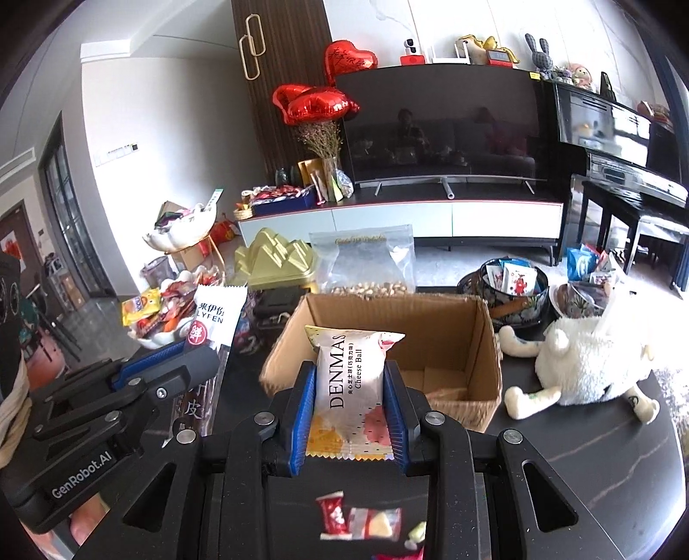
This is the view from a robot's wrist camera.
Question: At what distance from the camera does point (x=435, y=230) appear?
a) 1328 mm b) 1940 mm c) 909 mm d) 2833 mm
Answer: a

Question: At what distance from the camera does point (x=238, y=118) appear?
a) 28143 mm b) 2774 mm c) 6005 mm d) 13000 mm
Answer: b

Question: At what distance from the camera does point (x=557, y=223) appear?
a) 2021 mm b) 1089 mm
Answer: b

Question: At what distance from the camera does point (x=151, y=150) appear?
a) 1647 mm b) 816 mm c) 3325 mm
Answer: a

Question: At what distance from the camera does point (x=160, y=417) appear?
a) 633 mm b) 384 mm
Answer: b

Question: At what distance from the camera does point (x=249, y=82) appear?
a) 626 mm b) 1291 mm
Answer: b

